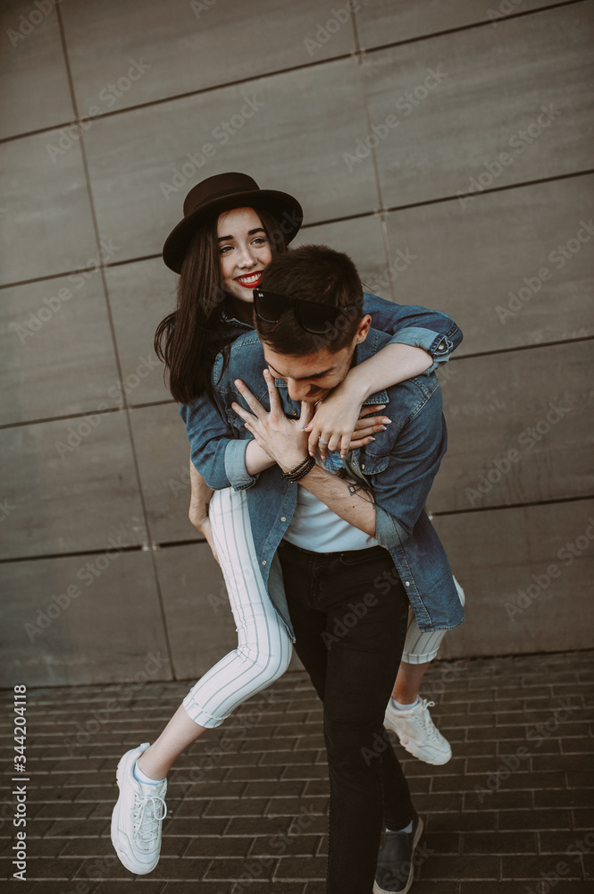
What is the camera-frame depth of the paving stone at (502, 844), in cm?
261.7
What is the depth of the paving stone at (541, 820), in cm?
271.7
